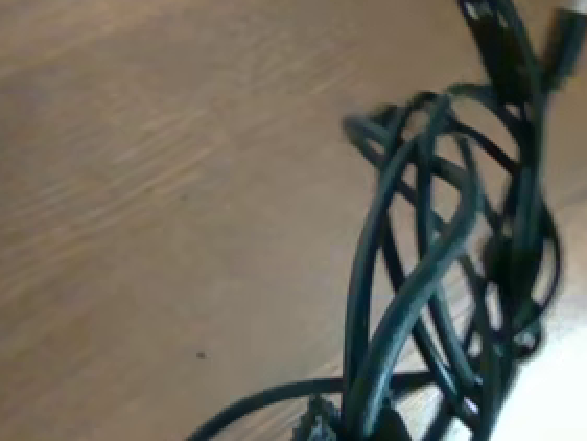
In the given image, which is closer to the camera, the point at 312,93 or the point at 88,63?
the point at 88,63

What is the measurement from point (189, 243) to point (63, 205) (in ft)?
0.23

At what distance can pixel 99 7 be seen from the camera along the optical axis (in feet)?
1.39

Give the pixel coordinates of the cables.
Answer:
(431,276)

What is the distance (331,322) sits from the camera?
16.41 inches

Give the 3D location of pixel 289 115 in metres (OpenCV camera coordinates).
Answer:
(-0.002, -0.068, 0.443)

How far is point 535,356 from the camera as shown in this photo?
1.474 ft

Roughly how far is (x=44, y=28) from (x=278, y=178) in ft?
0.53

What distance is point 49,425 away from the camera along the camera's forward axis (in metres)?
0.36

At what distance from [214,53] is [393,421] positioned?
0.38m

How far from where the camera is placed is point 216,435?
0.38 meters

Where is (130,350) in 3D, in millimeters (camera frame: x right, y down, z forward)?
(-87, 69, 378)

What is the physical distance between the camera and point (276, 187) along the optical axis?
42.7 centimetres

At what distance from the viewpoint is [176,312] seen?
390 mm

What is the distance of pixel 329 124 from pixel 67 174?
6.46 inches

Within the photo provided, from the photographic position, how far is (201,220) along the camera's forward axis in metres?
0.41

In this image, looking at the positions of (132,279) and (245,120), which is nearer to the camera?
(132,279)
